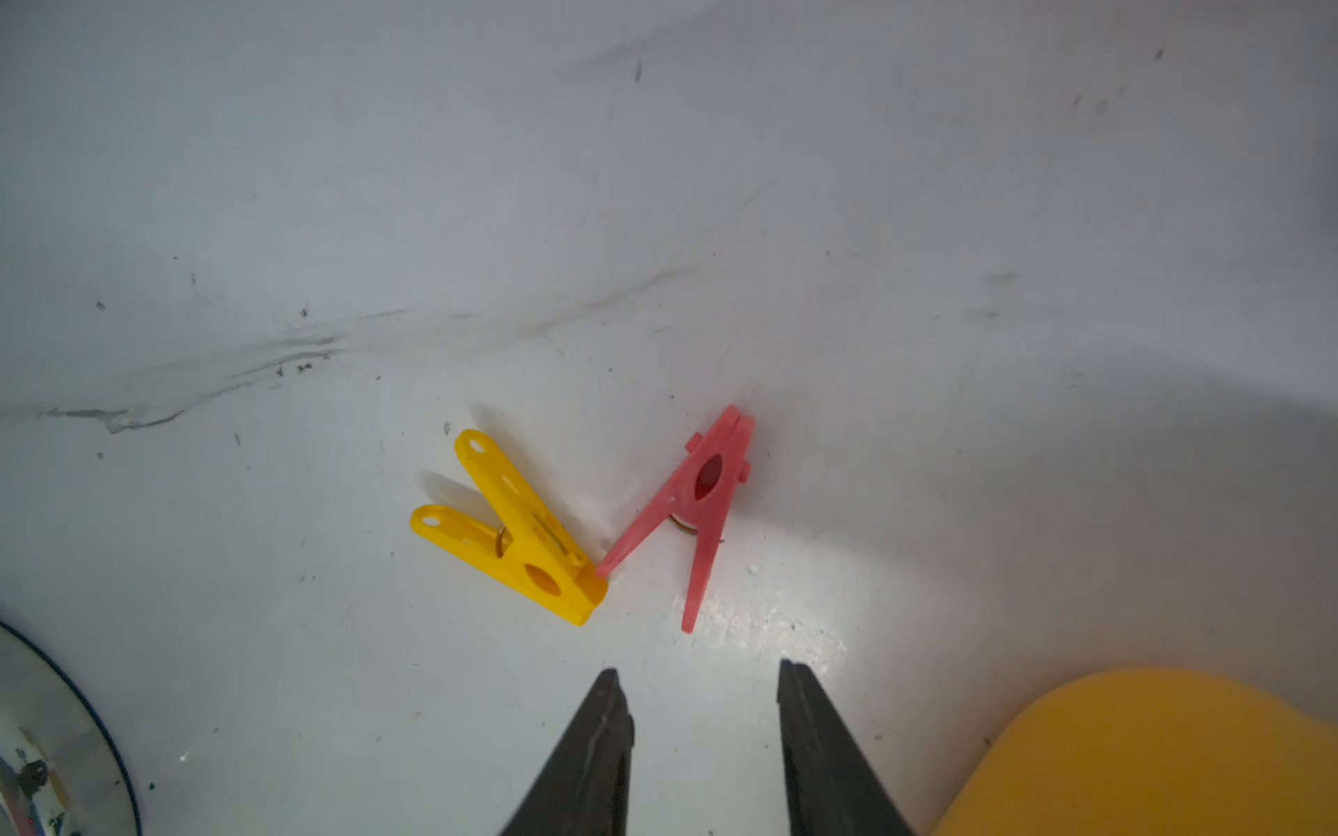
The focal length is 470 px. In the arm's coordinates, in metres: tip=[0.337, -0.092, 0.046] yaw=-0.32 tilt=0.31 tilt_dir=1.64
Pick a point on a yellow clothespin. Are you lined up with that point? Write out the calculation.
Yellow clothespin: at (532, 555)
Spot straight below the gripper: (700, 601)
Gap right in the picture ~ -0.044 m
Gap up in the picture ~ 0.012 m
Picture right, in the arm's axes = (cos(yaw), sin(yaw)) = (cos(-0.32), sin(-0.32)) = (0.949, -0.315)
Picture up, in the arm's axes = (-sin(yaw), cos(yaw)) = (0.315, 0.949)
Move = gap right * picture right + gap up * picture up = -0.044 * (0.949, -0.315) + 0.012 * (0.315, 0.949) = (-0.038, 0.025) m
Target = tip + move = (0.337, -0.092) + (-0.038, 0.025) = (0.299, -0.067) m
Length of the move = sqrt((-0.038)**2 + 0.025**2) = 0.045 m
Lined up (within 0.02 m)? 0.045 >= 0.02, so no
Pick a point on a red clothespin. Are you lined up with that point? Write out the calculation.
Red clothespin: at (694, 497)
Spot straight below the gripper: (700, 601)
Gap right in the picture ~ 0.000 m
Gap up in the picture ~ 0.029 m
Picture right, in the arm's axes = (cos(yaw), sin(yaw)) = (cos(-0.32), sin(-0.32)) = (0.949, -0.315)
Picture up, in the arm's axes = (-sin(yaw), cos(yaw)) = (0.315, 0.949)
Move = gap right * picture right + gap up * picture up = 0.000 * (0.949, -0.315) + 0.029 * (0.315, 0.949) = (0.009, 0.028) m
Target = tip + move = (0.337, -0.092) + (0.009, 0.028) = (0.346, -0.064) m
Length of the move = sqrt(0.009**2 + 0.028**2) = 0.029 m
Lined up (within 0.02 m)? 0.029 >= 0.02, so no
